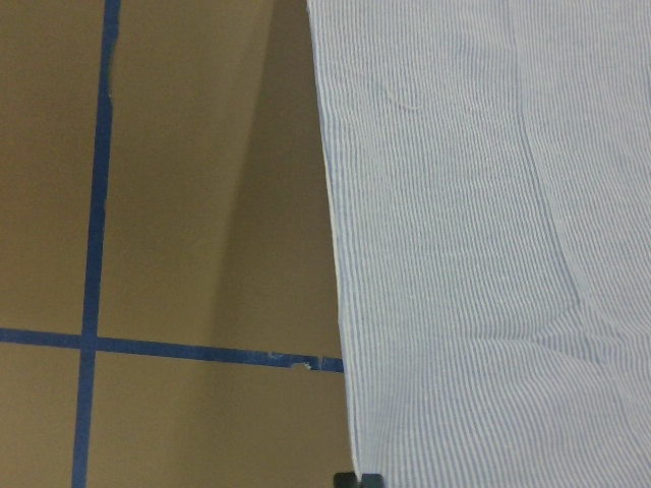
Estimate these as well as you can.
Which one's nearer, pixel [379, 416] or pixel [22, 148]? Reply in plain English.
pixel [379, 416]
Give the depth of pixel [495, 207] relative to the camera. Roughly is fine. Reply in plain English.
Pixel [495, 207] sits about 279 millimetres away.
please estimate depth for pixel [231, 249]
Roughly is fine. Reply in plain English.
Somewhere near 315 millimetres.
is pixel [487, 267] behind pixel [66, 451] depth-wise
no
